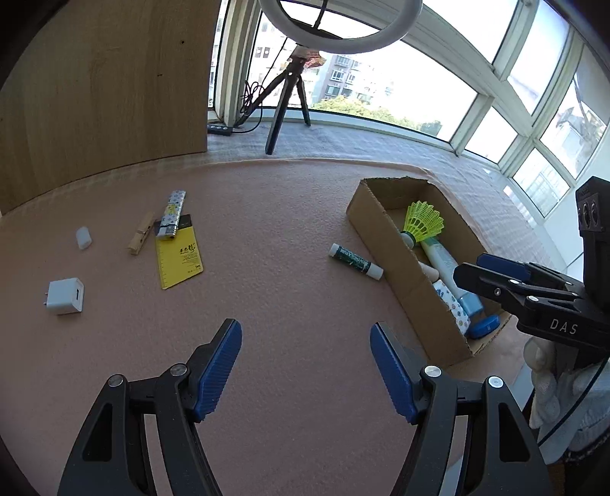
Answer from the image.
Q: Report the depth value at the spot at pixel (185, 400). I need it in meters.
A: Depth: 0.060 m.
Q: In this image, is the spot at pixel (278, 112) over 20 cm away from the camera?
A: Yes
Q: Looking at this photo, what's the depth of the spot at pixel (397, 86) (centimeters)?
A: Close to 52.4 cm.
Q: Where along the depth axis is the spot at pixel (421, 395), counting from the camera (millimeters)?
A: Around 62 mm.
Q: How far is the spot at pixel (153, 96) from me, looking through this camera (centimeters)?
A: Approximately 24.2 cm.
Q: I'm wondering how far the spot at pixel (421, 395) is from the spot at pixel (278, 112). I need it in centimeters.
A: approx 43.7 cm
